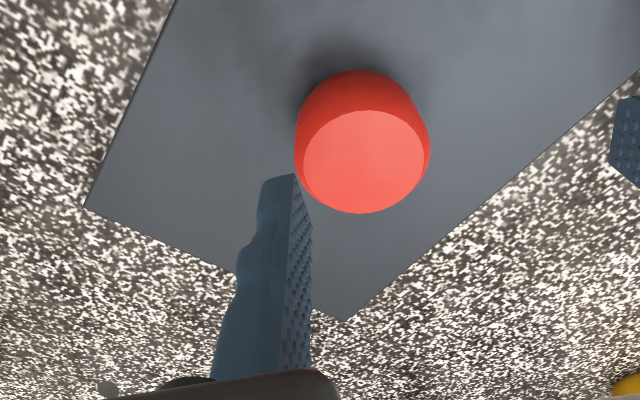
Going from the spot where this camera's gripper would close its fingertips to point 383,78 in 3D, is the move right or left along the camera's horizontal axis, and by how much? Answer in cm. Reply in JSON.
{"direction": "right", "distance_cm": 3.1}

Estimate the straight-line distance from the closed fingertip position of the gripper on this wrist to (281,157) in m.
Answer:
0.07

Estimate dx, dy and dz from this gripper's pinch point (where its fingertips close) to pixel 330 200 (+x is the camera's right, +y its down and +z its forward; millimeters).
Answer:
(9, 1, 35)

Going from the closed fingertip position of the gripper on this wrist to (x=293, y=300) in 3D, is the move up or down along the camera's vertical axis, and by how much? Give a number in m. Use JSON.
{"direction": "down", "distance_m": 0.023}

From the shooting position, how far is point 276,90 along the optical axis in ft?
0.60

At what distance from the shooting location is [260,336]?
7.9 centimetres

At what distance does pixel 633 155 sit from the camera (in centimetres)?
11.6

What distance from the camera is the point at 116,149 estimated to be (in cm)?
19.9

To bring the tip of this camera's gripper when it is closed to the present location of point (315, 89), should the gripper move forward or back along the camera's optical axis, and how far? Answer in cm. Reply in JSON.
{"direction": "forward", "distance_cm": 3.7}

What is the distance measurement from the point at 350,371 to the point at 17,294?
0.26 m

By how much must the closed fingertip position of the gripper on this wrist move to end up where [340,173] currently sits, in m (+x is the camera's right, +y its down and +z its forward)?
(0.013, -0.010, 0.026)

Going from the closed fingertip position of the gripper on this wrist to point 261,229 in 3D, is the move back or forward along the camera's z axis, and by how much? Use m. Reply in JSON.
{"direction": "back", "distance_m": 0.027}

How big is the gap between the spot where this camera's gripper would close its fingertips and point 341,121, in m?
0.03

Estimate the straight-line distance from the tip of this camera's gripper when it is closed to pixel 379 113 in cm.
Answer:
4.3

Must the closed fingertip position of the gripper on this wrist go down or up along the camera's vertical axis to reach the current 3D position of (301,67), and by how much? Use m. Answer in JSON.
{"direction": "up", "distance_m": 0.057}

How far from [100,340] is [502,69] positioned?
1.079ft

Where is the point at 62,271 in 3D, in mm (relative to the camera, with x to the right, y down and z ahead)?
(-170, 47, 269)

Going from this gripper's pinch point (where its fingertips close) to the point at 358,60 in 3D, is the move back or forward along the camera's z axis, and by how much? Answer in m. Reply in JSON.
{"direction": "forward", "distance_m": 0.038}

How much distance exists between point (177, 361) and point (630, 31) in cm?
35.8

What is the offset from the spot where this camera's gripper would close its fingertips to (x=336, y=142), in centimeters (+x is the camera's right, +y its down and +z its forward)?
(1.1, -2.1, 1.8)
